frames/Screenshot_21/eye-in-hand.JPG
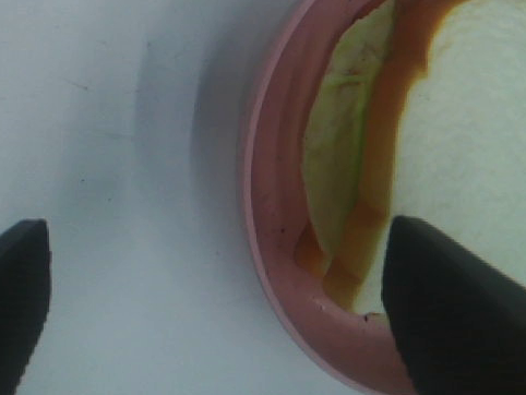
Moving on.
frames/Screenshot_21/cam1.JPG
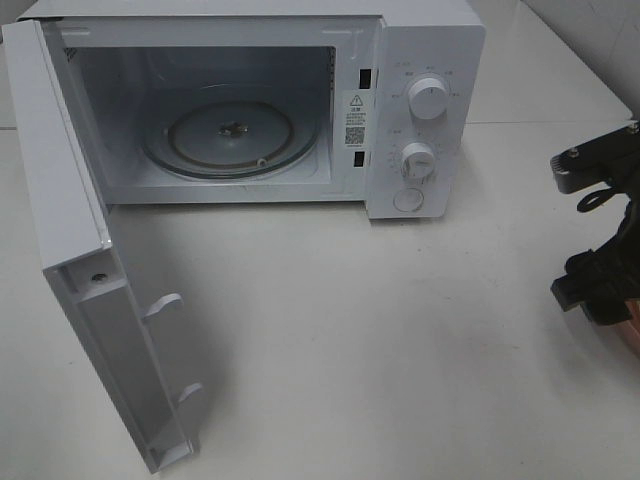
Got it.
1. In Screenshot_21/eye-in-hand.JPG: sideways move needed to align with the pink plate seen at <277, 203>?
Right: 28 millimeters
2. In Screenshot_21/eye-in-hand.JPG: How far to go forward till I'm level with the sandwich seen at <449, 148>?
~87 millimeters
